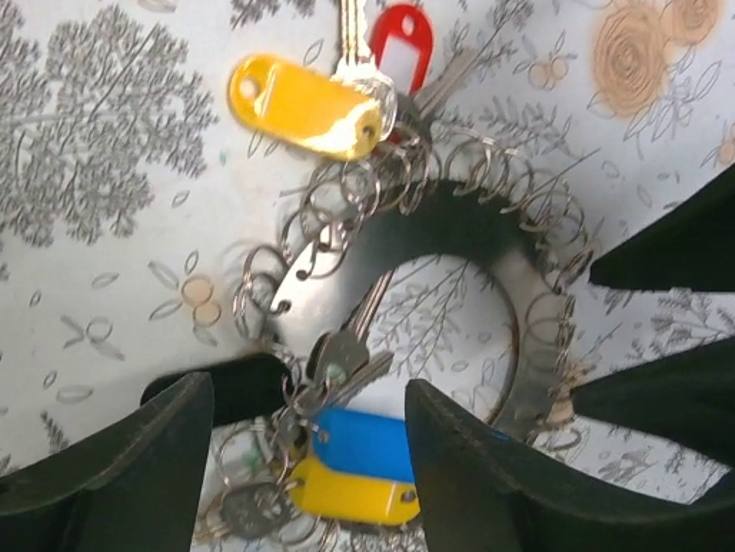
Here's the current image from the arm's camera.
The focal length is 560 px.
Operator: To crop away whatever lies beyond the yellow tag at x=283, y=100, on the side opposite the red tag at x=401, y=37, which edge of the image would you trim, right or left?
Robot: left
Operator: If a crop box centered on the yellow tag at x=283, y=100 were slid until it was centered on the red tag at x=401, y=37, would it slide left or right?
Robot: right
